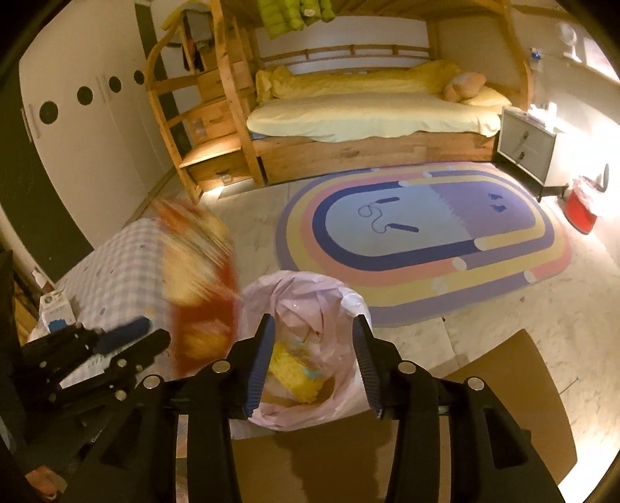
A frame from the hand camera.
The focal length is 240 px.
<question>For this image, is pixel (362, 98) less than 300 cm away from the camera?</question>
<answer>Yes.</answer>
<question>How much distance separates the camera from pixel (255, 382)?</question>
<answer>Approximately 8.2 cm.</answer>
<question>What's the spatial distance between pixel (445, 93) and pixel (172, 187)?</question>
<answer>Approximately 232.1 cm.</answer>
